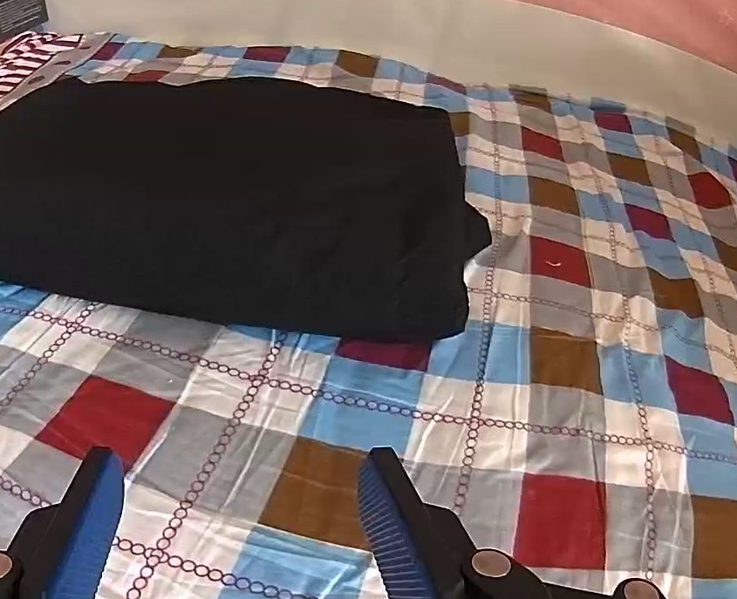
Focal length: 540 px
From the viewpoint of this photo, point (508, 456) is 35.3 centimeters away.
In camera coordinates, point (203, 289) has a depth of 37.3 centimeters.
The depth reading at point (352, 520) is 30.1 centimeters.
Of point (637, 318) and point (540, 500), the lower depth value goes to point (540, 500).
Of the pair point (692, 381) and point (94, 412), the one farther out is point (692, 381).
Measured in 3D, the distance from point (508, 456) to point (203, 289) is 24.5 centimeters.
